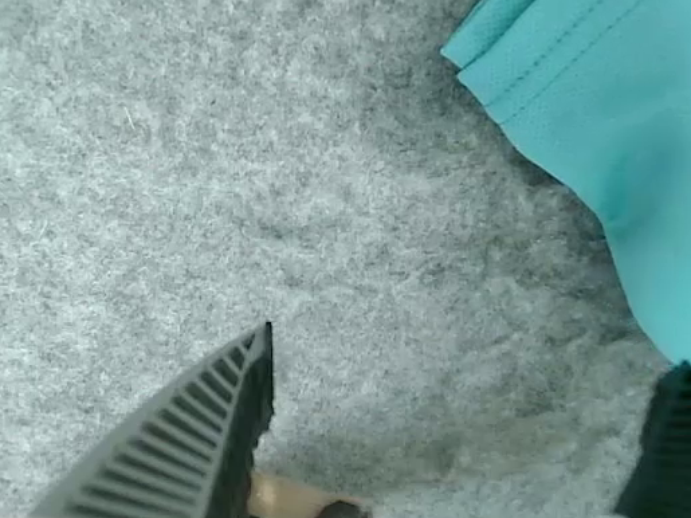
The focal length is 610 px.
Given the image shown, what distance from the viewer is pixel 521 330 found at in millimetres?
199

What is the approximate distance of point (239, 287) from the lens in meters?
0.178

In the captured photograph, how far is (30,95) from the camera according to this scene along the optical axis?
0.479ft

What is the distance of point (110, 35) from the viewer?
14.1 cm

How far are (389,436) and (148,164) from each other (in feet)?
0.411

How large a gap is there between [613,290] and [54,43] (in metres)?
0.174

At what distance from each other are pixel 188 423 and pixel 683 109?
0.452 ft

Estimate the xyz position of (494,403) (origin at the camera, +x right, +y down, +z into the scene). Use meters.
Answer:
(0.051, 0.049, 0.214)

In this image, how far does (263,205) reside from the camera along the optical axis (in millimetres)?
166

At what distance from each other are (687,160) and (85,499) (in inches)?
6.22

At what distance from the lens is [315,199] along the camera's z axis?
167 millimetres

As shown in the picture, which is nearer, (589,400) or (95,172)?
(95,172)

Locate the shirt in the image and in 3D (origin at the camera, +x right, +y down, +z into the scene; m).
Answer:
[654, 89], at (0.075, -0.041, 0.151)

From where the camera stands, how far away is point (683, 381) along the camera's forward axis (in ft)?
0.367

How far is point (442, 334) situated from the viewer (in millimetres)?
196

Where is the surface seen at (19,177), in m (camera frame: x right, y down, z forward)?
(-0.085, -0.021, 0.155)

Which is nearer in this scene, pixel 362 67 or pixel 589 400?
pixel 362 67
